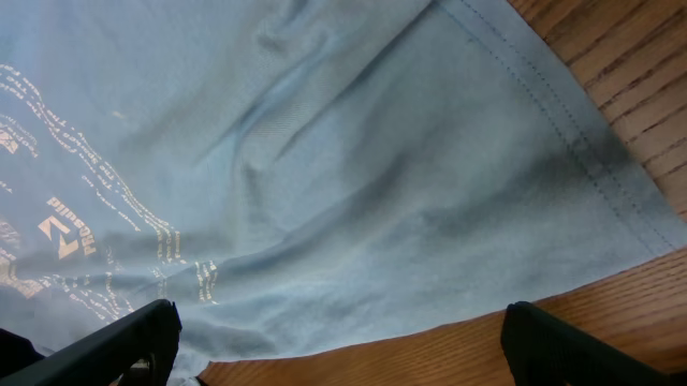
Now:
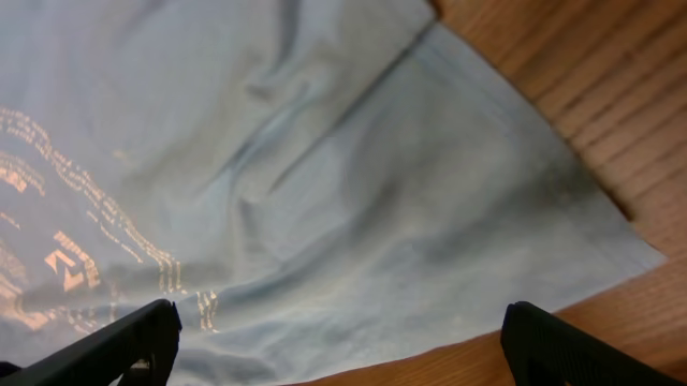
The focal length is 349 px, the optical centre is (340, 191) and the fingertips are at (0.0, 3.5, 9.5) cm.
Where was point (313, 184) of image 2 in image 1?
[324, 150]
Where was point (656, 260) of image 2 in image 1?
[685, 238]
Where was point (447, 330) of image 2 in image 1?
[455, 306]
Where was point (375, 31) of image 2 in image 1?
out of view
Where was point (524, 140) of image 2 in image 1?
[554, 108]
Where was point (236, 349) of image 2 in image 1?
[235, 321]
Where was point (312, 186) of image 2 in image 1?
[323, 152]
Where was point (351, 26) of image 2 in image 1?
out of view
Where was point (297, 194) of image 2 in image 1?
[306, 161]
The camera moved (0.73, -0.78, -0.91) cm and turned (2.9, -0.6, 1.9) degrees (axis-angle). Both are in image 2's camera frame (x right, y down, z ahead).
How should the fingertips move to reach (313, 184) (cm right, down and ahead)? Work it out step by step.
Match in image 1: (324, 150)
Lens distortion: small
Corrected for the turn = (324, 150) rotated by (-2.9, 0.6, -1.9) degrees = (327, 168)
Disparity in y = 168 - 184 = -16 px
Pixels from centre = 168 - 191 = -23 px
Depth = (focal length * move down - pixels from centre * move ahead) / disparity = (349 * (-0.78) - (-23) * (-0.91)) / (-16) = (-272.22 - 20.93) / (-16) = -293.15 / (-16) = 18.3 cm
Right of the camera = (x - centre x) * depth / focal length = (313 - 340) * 18.3 / 349 = -1.4 cm
Down from the camera = (y - centre y) * depth / focal length = (184 - 191) * 18.3 / 349 = -0.4 cm
Offset = (right, down, depth) - fingertips = (-1.4, -0.4, 18.3) - (0.0, 3.5, 9.5) = (-1.4, -3.9, 8.8) cm
Between the fingers? no
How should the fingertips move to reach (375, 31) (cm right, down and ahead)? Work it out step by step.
Match in image 1: out of view, so can't triangulate
Depth by eye ~ 14.2 cm
Right of the camera = (x - centre x) * depth / focal length = (375 - 340) * 14.2 / 349 = 1.4 cm
Down from the camera = (y - centre y) * depth / focal length = (31 - 191) * 14.2 / 349 = -6.5 cm
Offset = (right, down, depth) - fingertips = (1.4, -6.5, 14.2) - (0.0, 3.5, 9.5) = (1.4, -10.0, 4.7) cm
Between the fingers? no
